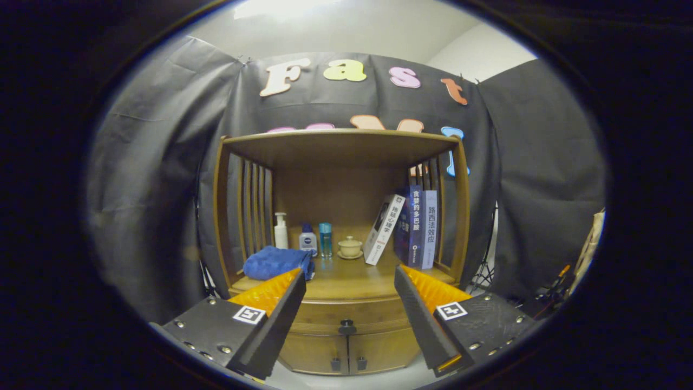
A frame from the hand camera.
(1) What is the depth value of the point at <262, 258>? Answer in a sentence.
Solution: From the lens, the point at <262, 258> is about 0.390 m away.
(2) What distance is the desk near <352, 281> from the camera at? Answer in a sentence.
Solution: The desk near <352, 281> is at a depth of 0.396 m.
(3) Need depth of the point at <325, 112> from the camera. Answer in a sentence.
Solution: From the viewpoint of this photo, the point at <325, 112> is 0.709 m away.
